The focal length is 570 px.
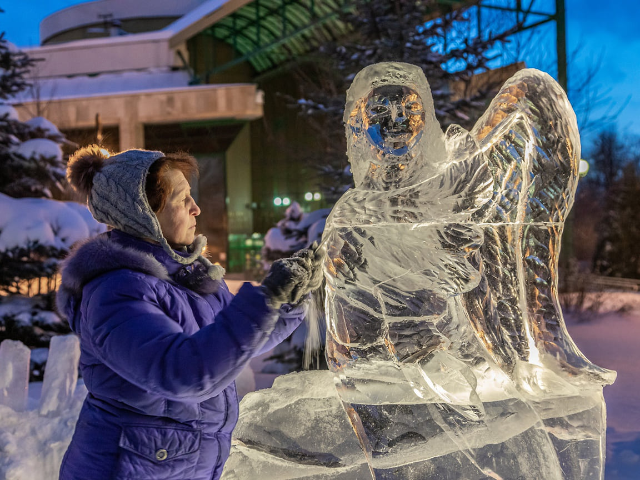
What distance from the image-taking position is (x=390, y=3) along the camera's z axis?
19.8ft

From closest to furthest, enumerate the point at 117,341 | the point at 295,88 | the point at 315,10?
the point at 117,341 < the point at 315,10 < the point at 295,88

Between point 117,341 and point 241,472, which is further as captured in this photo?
point 241,472

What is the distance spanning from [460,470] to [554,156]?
3.54 ft

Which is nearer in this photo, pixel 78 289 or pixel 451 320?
pixel 78 289

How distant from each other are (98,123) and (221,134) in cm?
686

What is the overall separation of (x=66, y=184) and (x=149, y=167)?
200 inches

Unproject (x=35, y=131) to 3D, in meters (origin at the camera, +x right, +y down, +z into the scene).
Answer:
(-3.09, -1.18, 6.26)

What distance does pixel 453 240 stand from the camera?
1.68m

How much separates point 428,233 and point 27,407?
3.44 meters

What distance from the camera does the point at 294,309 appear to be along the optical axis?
1603mm

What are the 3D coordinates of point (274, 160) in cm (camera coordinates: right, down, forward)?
(-132, -233, 1671)

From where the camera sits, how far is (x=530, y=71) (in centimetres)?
196

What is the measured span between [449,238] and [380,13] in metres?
5.03

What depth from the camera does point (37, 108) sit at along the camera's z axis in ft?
36.9

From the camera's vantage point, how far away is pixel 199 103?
12.6 meters

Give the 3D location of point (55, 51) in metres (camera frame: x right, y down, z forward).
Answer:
(-6.34, -4.52, 13.76)

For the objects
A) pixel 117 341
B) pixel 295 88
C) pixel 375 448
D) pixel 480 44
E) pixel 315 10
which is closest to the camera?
pixel 117 341

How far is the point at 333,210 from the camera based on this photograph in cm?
169

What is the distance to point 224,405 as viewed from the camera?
1.50 m

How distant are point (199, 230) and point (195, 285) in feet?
2.25

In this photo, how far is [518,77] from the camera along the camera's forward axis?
195 centimetres

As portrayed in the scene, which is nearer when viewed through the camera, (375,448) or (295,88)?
(375,448)
